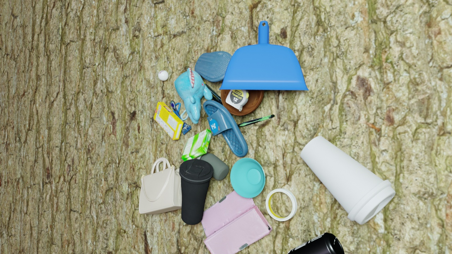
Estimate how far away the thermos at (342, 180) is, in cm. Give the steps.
Opposite edges: (310, 140), (380, 210)
Physical size parallel to the image plane: about 25.2 cm
Apparent size = sqrt((380 - 310)^2 + (210 - 140)^2) = 99 px
Focal length: about 320 px
Depth = focal length * physical size / apparent size = 320 * 25.2 / 99 = 81.5 cm
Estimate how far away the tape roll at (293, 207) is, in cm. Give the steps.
Opposite edges: (281, 188), (281, 221)
Physical size parallel to the image plane: about 9.8 cm
Apparent size = 221 - 188 = 33 px
Depth = focal length * physical size / apparent size = 320 * 9.8 / 33 = 95.0 cm
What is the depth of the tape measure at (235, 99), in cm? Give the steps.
Opposite edges: (245, 90), (234, 107)
Physical size parallel to the image plane: about 6.3 cm
Apparent size = sqrt((245 - 234)^2 + (107 - 90)^2) = 20 px
Depth = focal length * physical size / apparent size = 320 * 6.3 / 20 = 100.8 cm
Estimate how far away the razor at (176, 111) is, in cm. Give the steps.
Opposite edges: (172, 100), (185, 133)
Physical size parallel to the image plane: about 13.0 cm
Apparent size = sqrt((185 - 172)^2 + (133 - 100)^2) = 35 px
Depth = focal length * physical size / apparent size = 320 * 13.0 / 35 = 118.9 cm
